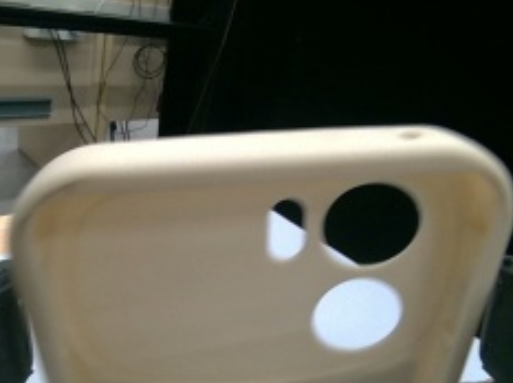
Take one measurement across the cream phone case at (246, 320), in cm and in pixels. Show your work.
Physical size ≈ 7.5 cm
Edge pixels: (34, 328), (481, 313)
Size in pixels = √((481 − 34)² + (328 − 313)²) = 447 px
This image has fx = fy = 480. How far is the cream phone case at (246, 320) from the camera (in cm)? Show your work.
Depth = focal length × physical size ÷ size in pixels = 480 × 7.5 ÷ 447 = 8.1 cm
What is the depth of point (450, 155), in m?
0.064
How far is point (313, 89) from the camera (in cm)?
144.1
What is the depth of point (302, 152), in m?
0.063
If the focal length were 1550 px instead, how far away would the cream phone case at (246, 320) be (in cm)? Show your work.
Depth = focal length × physical size ÷ size in pixels = 1550 × 7.5 ÷ 447 = 26.0 cm
